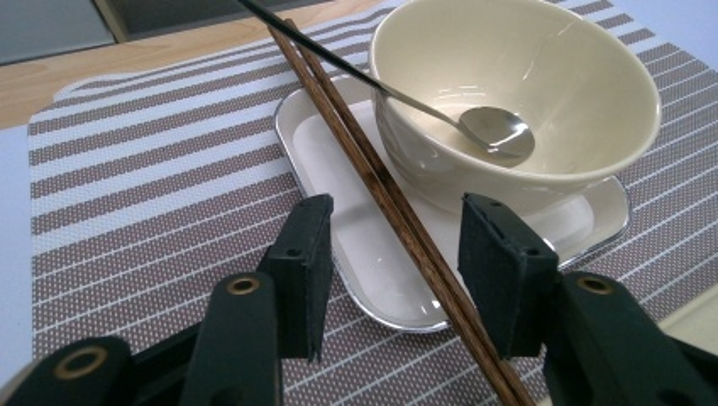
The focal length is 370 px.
How far from the spot at (63, 256) is the chopsticks located at (373, 178) (millimetres)? Number only.

148

How far from the spot at (417, 132) is the spot at (66, 134) (millimetres)? Number only.

202

How far from the spot at (21, 279) is the spot at (261, 32) (millimetres)? Number only.

236

How far from the spot at (314, 186) is the spot at (210, 286) (millimetres)? Number only.

69

From the camera, how far is the chopsticks located at (373, 178) (millimetres)? Number only.

175

How far does the spot at (66, 134) lie from the point of view of this shot (millimetres)? Number only.

207

